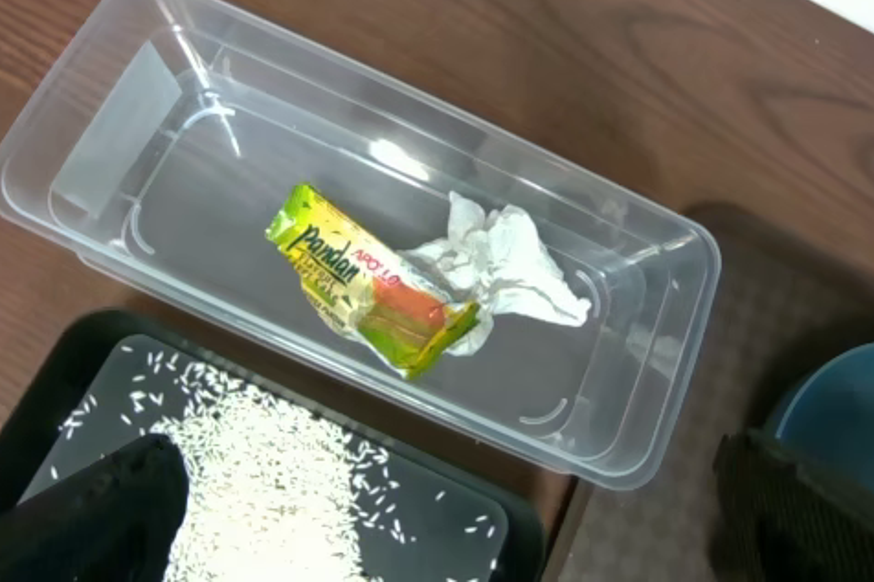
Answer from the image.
approach-axis distance from the jaw tips to the snack wrapper (inches) = 8.6
the black tray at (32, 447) from gripper fingertips (inches) = 12.2
approach-axis distance from the jaw tips to the tissue (inches) = 9.1
